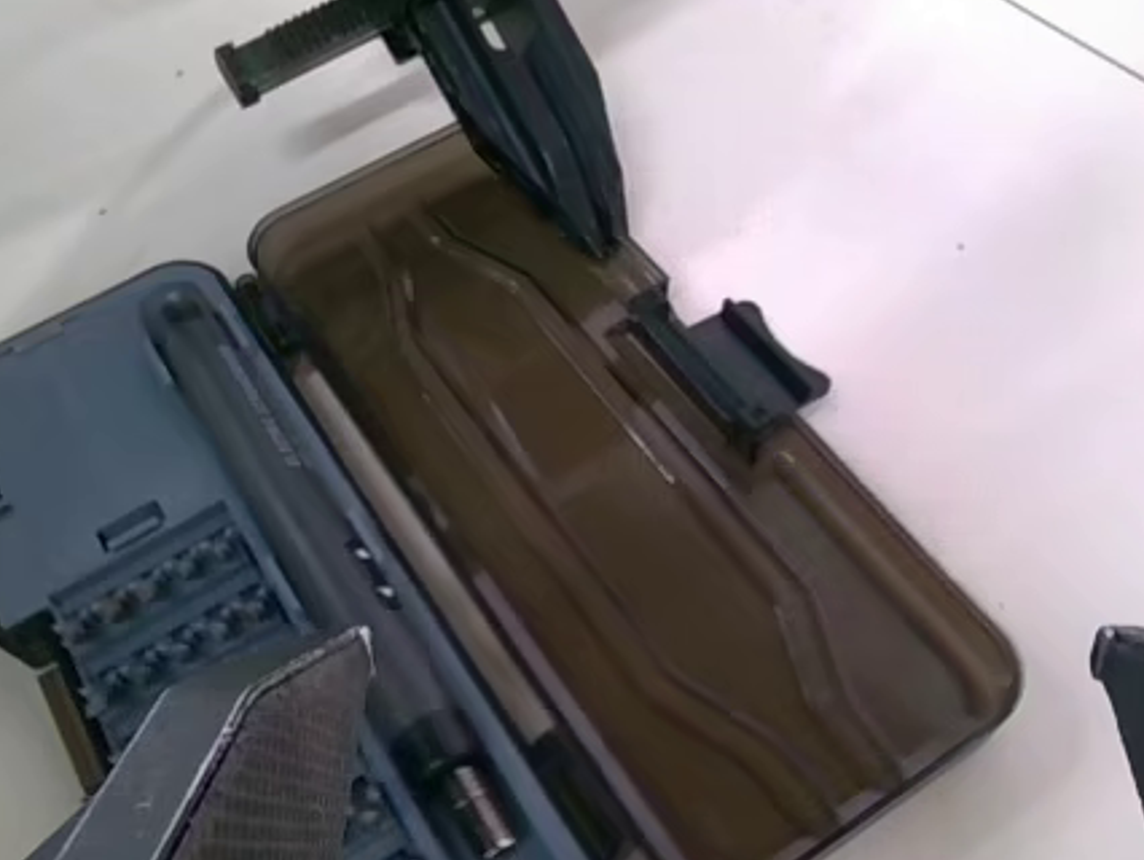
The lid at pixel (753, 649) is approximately 0.090 metres in width.
